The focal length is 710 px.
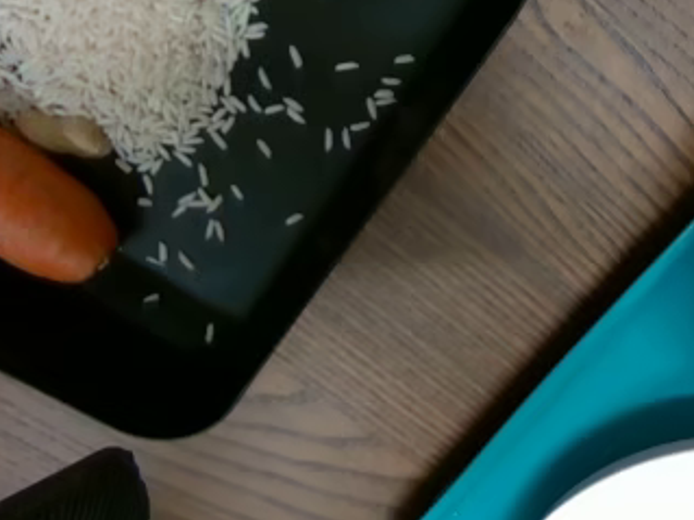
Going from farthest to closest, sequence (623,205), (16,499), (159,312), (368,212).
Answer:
(159,312) → (623,205) → (368,212) → (16,499)

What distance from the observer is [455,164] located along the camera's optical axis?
22.8 centimetres

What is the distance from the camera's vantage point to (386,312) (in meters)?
0.249

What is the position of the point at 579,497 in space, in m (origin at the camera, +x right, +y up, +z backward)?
(0.086, -0.089, -0.255)

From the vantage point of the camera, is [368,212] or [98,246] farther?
[98,246]

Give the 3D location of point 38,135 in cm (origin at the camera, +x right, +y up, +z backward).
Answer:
(-9.0, 3.7, -23.0)

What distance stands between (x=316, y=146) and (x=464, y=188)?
49 mm

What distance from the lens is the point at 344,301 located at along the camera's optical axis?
9.84 inches

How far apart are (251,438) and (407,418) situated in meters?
0.058

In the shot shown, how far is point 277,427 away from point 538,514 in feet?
0.349

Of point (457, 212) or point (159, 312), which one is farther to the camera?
point (159, 312)

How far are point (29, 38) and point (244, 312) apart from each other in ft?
0.339

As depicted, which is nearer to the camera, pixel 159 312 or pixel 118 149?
pixel 118 149

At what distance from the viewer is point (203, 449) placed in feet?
0.908

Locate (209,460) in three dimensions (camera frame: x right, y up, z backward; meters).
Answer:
(-0.049, -0.074, -0.278)

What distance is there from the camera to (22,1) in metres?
0.217

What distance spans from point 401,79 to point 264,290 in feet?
0.275

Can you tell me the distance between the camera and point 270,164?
23.1 centimetres

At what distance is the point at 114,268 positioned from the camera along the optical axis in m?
0.250

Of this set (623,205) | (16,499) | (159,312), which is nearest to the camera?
(16,499)

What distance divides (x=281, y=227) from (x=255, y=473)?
0.100m

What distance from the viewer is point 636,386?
0.812 ft

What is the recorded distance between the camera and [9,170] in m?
0.220
